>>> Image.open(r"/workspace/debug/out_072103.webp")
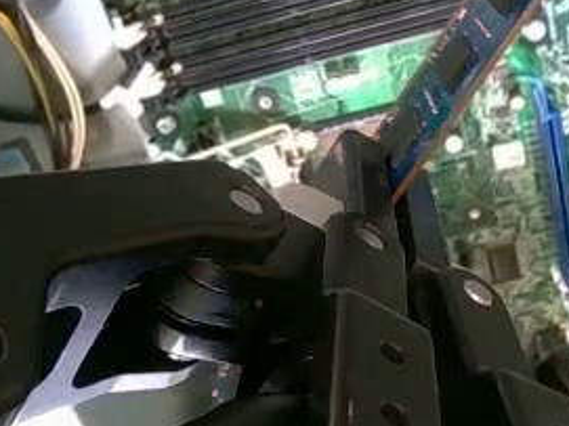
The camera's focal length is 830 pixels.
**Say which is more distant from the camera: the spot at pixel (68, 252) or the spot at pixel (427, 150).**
The spot at pixel (427, 150)

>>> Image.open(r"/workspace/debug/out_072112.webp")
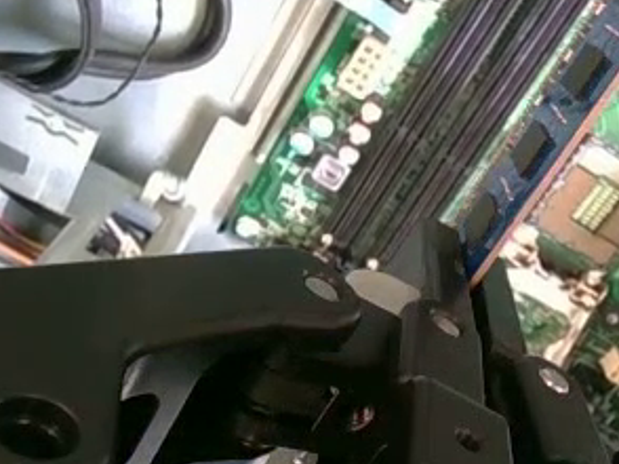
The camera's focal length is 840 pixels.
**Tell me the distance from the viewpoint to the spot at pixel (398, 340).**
Approx. 11.6 centimetres

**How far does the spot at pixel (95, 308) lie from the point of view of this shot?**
Approx. 8.8 centimetres

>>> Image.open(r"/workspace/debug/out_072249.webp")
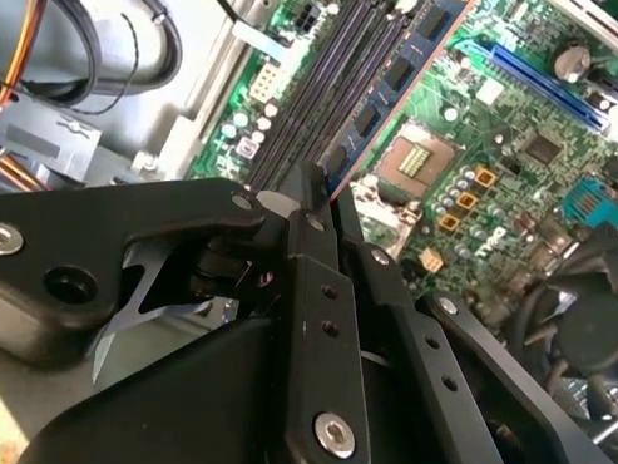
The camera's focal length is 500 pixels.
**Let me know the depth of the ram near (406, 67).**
Approx. 13.9 centimetres

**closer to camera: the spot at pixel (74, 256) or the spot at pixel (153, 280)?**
The spot at pixel (74, 256)

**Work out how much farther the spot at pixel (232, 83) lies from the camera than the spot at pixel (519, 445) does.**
Approx. 19.5 centimetres

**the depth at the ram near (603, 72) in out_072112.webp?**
Approx. 13.6 centimetres

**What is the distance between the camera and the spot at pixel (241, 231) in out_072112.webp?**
Approx. 33.0 centimetres

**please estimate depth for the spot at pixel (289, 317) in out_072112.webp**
Approx. 10.4 centimetres

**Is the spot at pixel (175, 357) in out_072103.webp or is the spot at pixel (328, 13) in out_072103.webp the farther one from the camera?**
The spot at pixel (328, 13) in out_072103.webp

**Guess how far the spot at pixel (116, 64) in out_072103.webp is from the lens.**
Approx. 35.0 centimetres

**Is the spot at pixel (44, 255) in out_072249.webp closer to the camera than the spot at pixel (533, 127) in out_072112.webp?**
Yes

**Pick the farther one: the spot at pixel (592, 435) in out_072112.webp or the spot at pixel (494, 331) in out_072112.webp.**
The spot at pixel (494, 331) in out_072112.webp

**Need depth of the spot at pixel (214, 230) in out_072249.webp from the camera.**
Approx. 9.8 centimetres

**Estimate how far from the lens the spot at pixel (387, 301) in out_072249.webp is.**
Approx. 10.6 centimetres

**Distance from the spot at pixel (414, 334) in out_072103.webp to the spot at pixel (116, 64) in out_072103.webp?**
Approx. 27.6 centimetres

